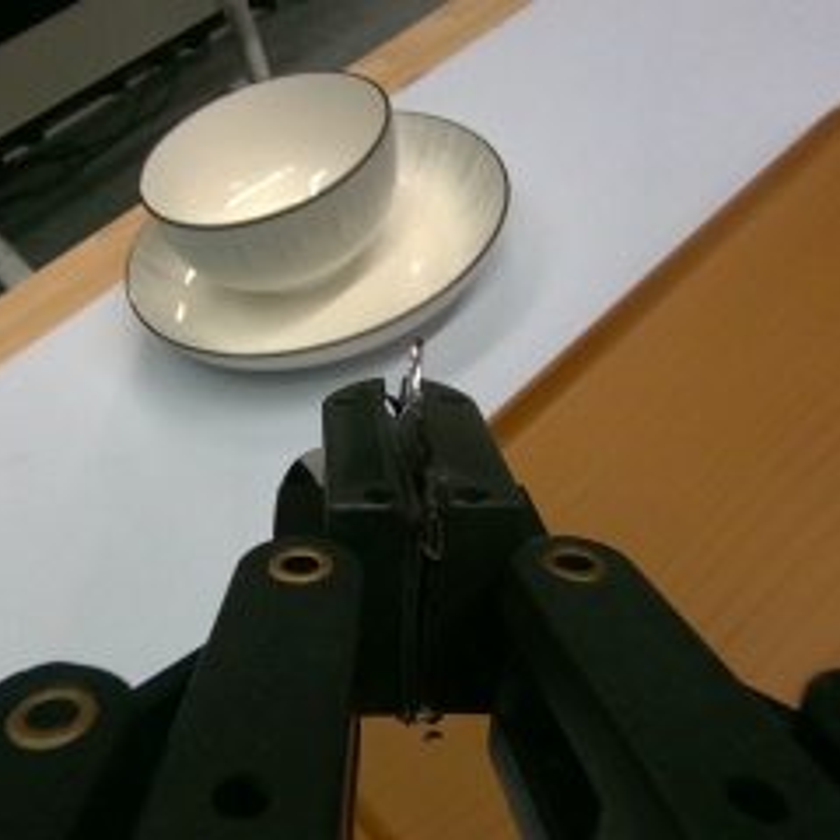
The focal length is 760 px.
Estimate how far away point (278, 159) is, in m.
0.37
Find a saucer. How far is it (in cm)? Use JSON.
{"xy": [253, 330], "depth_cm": 34.9}
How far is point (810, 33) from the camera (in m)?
0.40
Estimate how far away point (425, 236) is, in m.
0.36
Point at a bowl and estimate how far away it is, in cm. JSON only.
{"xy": [267, 176], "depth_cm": 37.5}
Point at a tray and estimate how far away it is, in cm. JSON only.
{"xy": [789, 428], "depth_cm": 25.4}
